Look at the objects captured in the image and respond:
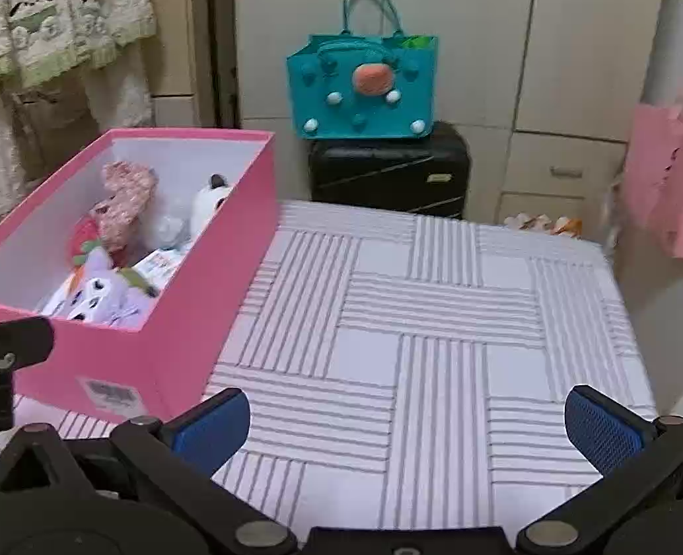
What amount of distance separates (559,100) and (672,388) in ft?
2.412

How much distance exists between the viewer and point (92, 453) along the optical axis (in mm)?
85

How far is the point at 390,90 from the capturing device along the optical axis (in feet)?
3.035

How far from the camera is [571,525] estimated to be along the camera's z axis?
0.058 metres

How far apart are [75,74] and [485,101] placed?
1.111m

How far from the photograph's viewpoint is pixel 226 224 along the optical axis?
14.61 inches

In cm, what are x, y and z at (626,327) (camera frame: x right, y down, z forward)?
(26.4, 4.7, 40.3)

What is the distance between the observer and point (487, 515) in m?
0.271

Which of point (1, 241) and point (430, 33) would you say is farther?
point (430, 33)

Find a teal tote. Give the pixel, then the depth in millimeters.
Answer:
(364, 88), 901 millimeters

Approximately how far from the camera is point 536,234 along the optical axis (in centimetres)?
52.3

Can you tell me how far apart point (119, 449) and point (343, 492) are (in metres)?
0.234

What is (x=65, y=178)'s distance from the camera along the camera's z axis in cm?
42.4

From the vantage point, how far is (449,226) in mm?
533

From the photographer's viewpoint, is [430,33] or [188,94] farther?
[188,94]

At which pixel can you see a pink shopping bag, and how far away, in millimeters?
[674, 174], 783 millimeters

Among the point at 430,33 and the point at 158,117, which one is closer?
the point at 430,33

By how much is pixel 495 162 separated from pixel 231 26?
79.1 centimetres

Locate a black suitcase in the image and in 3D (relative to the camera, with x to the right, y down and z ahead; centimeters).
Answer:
(390, 170), at (9.9, -22.0, 99.9)

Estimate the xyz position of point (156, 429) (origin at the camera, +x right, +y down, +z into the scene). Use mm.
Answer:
(-40, 32, 97)
